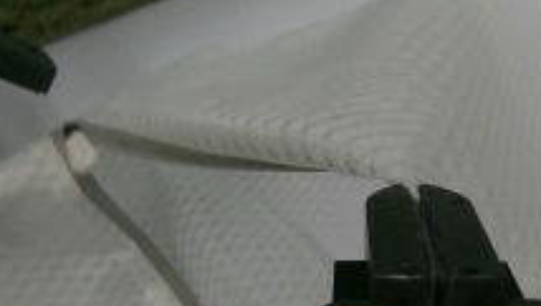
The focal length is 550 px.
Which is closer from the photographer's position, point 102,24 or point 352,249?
point 352,249

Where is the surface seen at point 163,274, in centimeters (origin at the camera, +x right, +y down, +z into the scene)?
(-4.8, 5.6, 26.0)

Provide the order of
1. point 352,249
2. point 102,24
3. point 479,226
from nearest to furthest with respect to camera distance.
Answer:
1. point 479,226
2. point 352,249
3. point 102,24

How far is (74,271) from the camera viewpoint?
26.4cm

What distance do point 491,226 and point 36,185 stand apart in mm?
214

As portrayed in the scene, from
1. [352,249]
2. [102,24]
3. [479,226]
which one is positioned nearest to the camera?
[479,226]

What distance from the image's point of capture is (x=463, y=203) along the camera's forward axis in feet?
0.332

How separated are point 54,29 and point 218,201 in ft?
0.473

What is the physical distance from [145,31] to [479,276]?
30.0 cm

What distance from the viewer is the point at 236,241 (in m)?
0.262

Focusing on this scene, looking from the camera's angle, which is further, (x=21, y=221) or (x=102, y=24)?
(x=102, y=24)

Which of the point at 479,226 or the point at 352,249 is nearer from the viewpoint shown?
the point at 479,226

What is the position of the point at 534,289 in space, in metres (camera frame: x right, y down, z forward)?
(0.123, 0.064, 0.237)

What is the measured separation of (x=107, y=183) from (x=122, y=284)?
4.9 centimetres

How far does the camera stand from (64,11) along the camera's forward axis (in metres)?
0.329

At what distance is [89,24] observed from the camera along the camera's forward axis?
342 mm

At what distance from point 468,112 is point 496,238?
7.2 centimetres

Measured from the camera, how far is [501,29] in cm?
32.1

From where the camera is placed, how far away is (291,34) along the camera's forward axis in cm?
33.1

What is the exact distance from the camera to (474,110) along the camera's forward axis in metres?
0.288

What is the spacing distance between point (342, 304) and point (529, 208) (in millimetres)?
221

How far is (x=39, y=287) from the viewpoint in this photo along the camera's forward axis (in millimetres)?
263

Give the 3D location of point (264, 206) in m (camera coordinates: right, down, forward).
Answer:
(-0.002, 0.026, 0.272)
